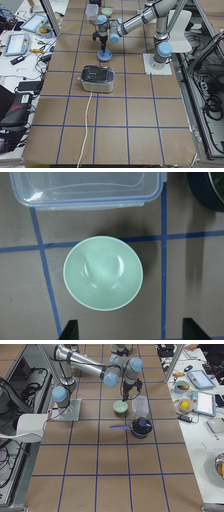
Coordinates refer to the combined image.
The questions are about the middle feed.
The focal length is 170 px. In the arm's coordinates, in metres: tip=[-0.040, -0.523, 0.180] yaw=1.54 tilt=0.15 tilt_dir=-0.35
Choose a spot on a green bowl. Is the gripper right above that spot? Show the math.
Green bowl: at (103, 272)
Going straight down, the gripper lands at: (127, 268)
Gap right in the image ~ -0.047 m
Gap up in the image ~ -0.011 m
Image right, in the arm's axes = (cos(yaw), sin(yaw)) = (cos(1.54), sin(1.54)) = (0.031, 1.000)
Image up, in the arm's axes = (-sin(yaw), cos(yaw)) = (-1.000, 0.031)
Move = gap right * image right + gap up * image up = -0.047 * (0.031, 1.000) + (-0.011) * (-1.000, 0.031) = (0.010, -0.047) m
Target = tip + move = (-0.040, -0.523) + (0.010, -0.047) = (-0.030, -0.570) m
Length of the move = sqrt(0.010**2 + (-0.047)**2) = 0.048 m
Lined up (within 0.02 m)? 0.048 >= 0.02, so no
